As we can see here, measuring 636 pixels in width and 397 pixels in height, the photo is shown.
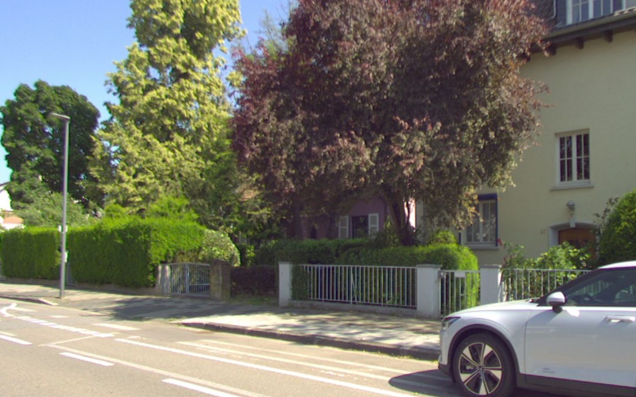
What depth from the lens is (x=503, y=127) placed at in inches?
527

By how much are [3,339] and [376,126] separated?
826cm

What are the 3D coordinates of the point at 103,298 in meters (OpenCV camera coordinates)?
(-7.30, 3.36, 20.97)

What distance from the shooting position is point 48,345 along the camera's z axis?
10382 millimetres

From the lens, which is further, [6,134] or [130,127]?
[6,134]

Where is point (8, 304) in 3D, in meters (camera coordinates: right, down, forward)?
(-10.19, 3.44, 20.55)

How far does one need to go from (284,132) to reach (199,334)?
454 cm

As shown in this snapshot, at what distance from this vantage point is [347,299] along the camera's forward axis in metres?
14.7

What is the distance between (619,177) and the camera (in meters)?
15.2

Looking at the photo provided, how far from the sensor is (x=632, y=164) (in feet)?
49.0

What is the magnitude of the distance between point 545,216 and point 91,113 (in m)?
35.5

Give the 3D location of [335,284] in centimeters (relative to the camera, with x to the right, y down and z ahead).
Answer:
(46, 217, 1527)

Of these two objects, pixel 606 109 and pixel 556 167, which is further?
pixel 556 167

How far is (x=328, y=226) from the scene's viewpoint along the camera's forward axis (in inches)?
1289

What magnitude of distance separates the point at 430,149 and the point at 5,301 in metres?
17.1

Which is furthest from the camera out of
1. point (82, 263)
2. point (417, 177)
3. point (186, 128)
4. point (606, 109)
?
point (186, 128)

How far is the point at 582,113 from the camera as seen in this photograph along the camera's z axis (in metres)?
16.0

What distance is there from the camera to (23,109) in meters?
41.8

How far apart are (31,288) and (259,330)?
773 inches

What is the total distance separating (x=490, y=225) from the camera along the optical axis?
59.4ft

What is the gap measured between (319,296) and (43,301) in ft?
33.4

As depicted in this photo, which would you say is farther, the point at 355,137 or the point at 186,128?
the point at 186,128

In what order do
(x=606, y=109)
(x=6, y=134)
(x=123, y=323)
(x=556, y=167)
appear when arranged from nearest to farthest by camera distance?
(x=123, y=323) → (x=606, y=109) → (x=556, y=167) → (x=6, y=134)
